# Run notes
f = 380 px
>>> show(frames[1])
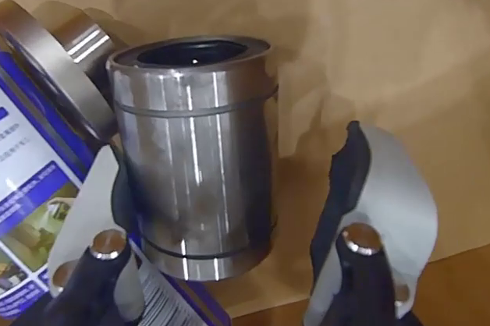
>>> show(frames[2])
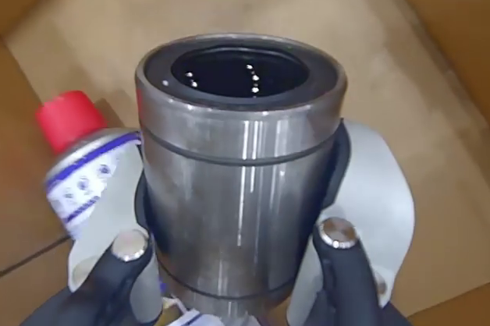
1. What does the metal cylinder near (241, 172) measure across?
~5.1 cm
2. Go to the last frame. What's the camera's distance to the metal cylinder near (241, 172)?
~8.4 cm
